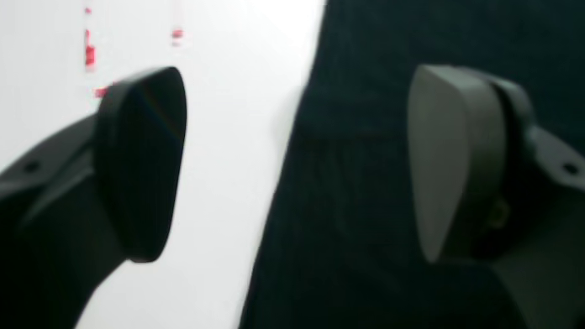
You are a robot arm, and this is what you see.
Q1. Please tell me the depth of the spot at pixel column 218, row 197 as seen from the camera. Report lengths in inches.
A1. I'd say 11.9in.

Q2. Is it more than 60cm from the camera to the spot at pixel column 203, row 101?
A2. No.

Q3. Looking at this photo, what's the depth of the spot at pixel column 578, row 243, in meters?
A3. Roughly 0.069m.

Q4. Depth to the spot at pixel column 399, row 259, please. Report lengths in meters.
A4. It's roughly 0.260m from the lens.

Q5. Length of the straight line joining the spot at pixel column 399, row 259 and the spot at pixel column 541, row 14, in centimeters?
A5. Looks like 17.2cm.

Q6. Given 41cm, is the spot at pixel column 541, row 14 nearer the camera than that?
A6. Yes.

